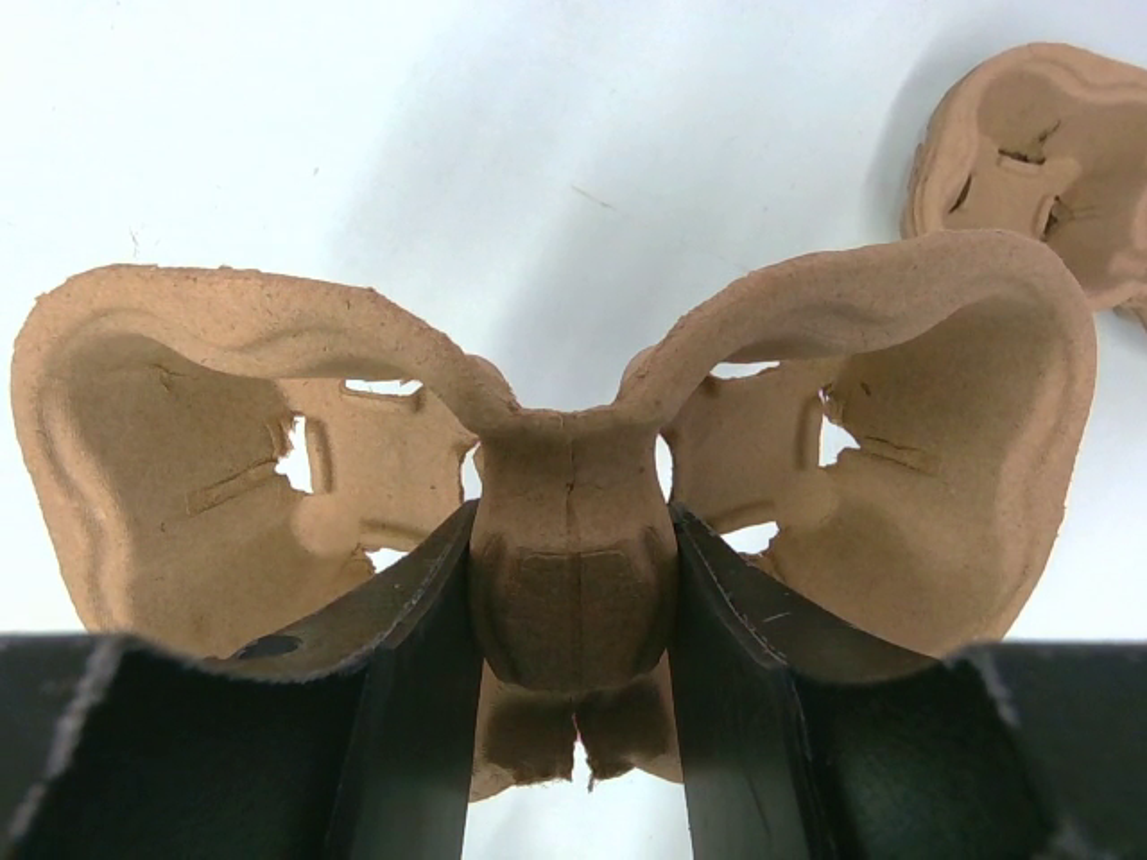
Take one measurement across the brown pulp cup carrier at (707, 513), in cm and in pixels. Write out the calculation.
Real size: about 19.6 cm
Endpoints: (54, 541), (1062, 499)
Apparent size = sqrt((1062 - 54)^2 + (541 - 499)^2) = 1009 px
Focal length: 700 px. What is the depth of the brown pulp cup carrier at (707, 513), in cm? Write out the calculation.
Depth = focal length * real size / apparent size = 700 * 19.6 / 1009 = 13.6 cm
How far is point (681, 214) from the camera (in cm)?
35.9
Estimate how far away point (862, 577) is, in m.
0.164
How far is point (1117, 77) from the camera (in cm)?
28.9
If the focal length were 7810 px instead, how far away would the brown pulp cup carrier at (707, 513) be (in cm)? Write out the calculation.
Depth = focal length * real size / apparent size = 7810 * 19.6 / 1009 = 151.7 cm
